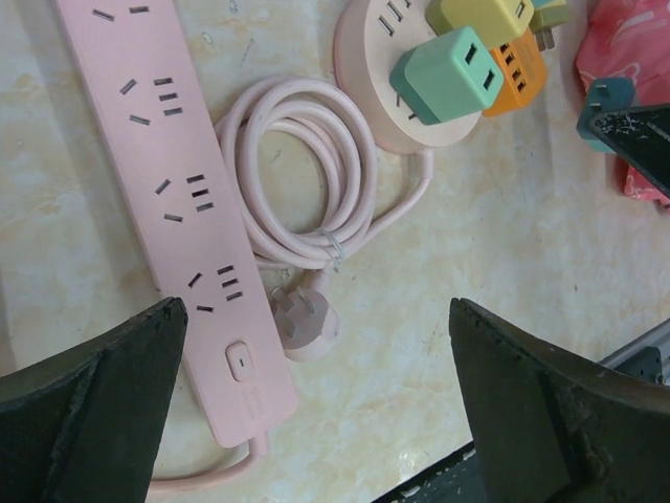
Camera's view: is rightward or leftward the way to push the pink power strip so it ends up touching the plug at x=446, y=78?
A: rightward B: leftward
A

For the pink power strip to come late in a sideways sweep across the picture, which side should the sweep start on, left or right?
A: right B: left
A

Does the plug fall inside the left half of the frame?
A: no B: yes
A

